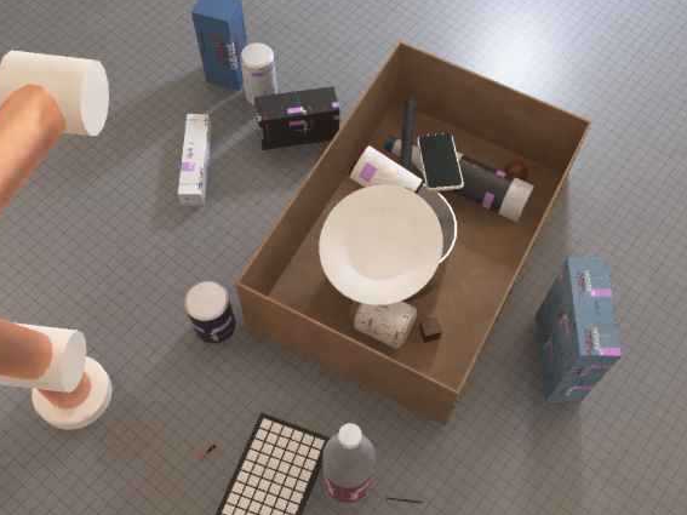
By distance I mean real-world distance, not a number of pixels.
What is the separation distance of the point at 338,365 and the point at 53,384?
456mm

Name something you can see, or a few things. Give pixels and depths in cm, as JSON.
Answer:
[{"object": "cube", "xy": [430, 330], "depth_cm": 137.2}, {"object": "box", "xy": [577, 330], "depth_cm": 116.7}, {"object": "can", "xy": [382, 171], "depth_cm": 135.8}]

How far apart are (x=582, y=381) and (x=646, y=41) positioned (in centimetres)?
91.1

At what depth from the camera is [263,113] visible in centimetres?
152.7

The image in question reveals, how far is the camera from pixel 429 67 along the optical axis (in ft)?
5.015

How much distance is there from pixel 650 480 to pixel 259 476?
65.9 centimetres

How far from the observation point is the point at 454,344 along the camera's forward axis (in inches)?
54.82

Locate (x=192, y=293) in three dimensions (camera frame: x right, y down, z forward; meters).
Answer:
(-0.255, 0.062, 1.319)

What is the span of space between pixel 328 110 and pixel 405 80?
0.183 meters

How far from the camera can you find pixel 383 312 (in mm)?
1335

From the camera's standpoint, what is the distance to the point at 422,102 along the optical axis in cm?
162.2

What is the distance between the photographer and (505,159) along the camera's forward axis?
1.592m

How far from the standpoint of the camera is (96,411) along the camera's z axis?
51.22 inches

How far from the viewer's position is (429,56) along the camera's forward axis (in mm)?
1505

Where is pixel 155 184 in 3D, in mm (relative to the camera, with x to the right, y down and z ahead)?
(-370, -143, 1556)
